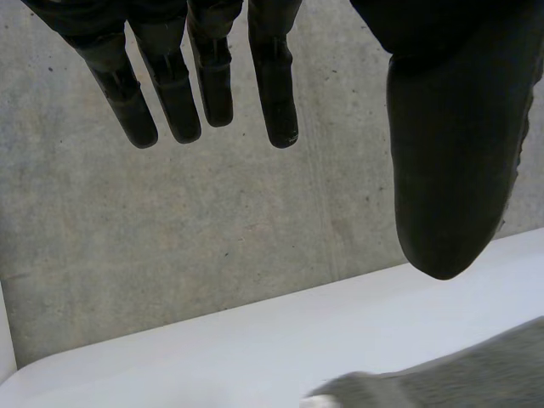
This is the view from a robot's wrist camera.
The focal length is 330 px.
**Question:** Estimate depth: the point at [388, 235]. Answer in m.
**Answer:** 0.709

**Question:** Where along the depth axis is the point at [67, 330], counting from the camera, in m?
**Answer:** 0.550

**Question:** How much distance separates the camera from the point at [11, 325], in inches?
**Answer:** 20.9

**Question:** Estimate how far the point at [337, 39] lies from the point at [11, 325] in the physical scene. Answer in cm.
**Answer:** 79.2

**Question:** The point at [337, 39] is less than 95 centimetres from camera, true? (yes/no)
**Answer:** yes

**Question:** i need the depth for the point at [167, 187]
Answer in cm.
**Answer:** 59.9

